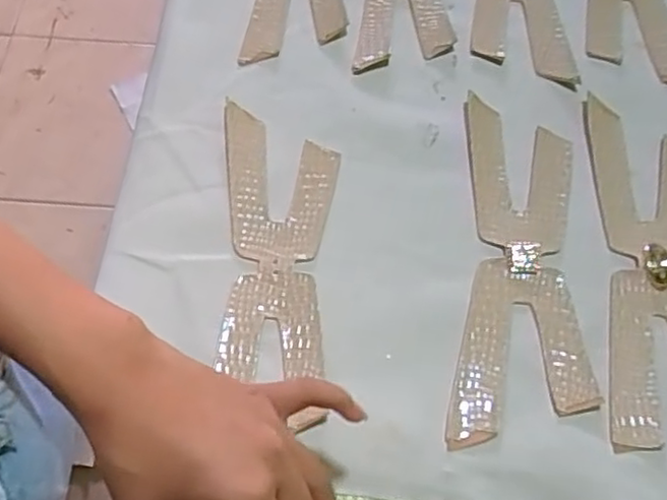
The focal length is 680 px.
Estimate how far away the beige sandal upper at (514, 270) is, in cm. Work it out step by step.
Edges: (474, 93), (452, 450)
Actual size ≈ 23.2 cm
Size in the image = √((474 − 452)² + (450 − 93)²) = 358 px
Distance from the camera = focal length × actual size / size in the image = 680 × 23.2 / 358 = 44.1 cm
